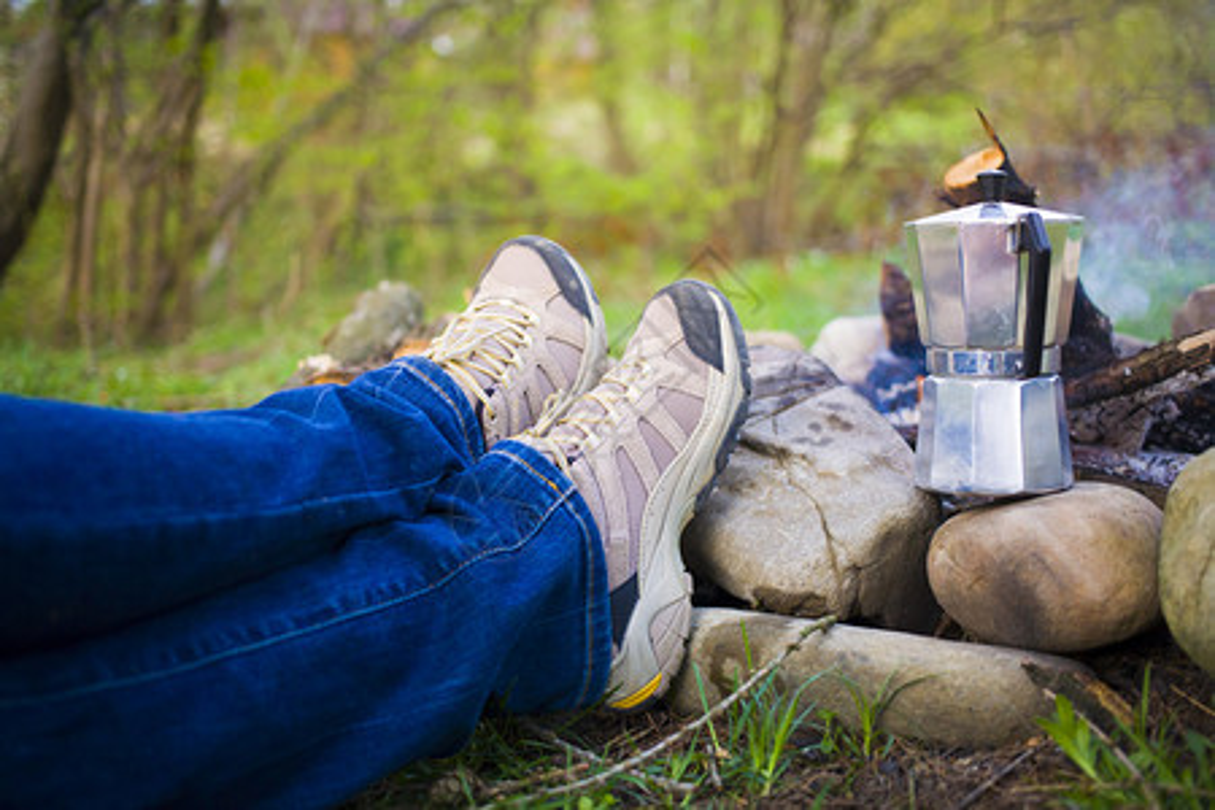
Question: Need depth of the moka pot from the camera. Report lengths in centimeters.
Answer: ~81.4 cm

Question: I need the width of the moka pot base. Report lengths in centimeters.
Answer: ~9.6 cm

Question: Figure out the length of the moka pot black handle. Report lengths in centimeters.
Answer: ~10.1 cm

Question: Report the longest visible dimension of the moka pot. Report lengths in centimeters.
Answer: ~20.7 cm

